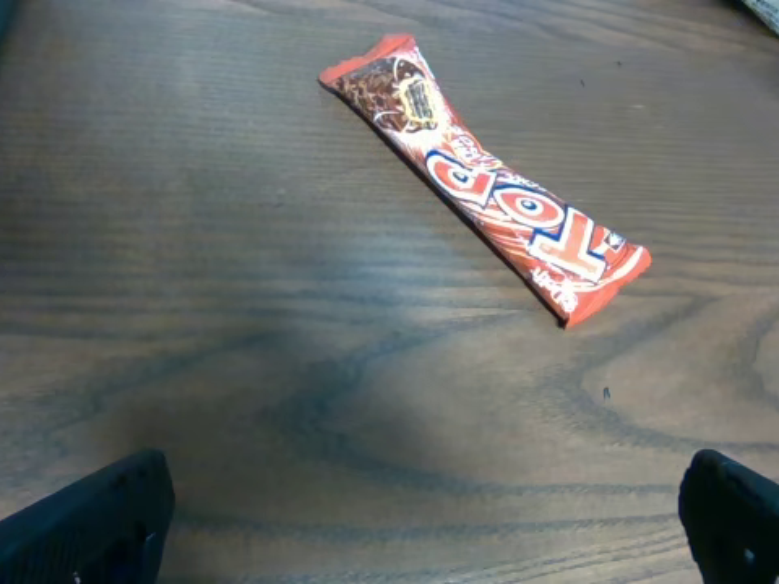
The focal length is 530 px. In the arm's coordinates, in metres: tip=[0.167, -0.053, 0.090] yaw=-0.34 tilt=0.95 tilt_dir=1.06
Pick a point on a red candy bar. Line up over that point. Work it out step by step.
Red candy bar: pixel (492, 205)
Going straight down, the gripper lands at: (347, 518)
Offset right in the image: about 0.052 m
Offset up in the image: about 0.129 m
Image right, in the arm's axes = (cos(yaw), sin(yaw)) = (cos(-0.34), sin(-0.34)) = (0.943, -0.333)
Image up, in the arm's axes = (-sin(yaw), cos(yaw)) = (0.333, 0.943)
Move = offset right * image right + offset up * image up = 0.052 * (0.943, -0.333) + 0.129 * (0.333, 0.943) = (0.092, 0.104) m
Goal = tip + move = (0.167, -0.053) + (0.092, 0.104) = (0.259, 0.051) m
Length of the move = sqrt(0.092^2 + 0.104^2) = 0.139 m
Lined up before moving (within 0.02 m)? 0.139 >= 0.02, so no
